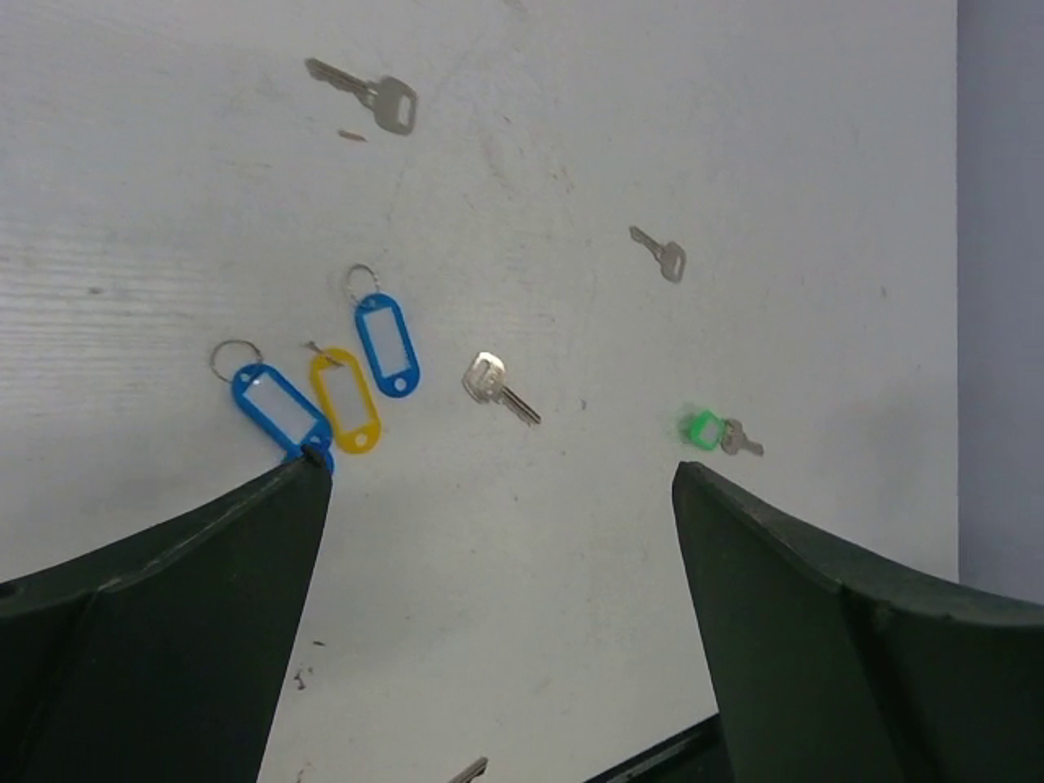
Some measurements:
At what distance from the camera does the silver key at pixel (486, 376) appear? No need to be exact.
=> 13 in.
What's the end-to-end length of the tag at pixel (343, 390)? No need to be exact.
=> 2 in.
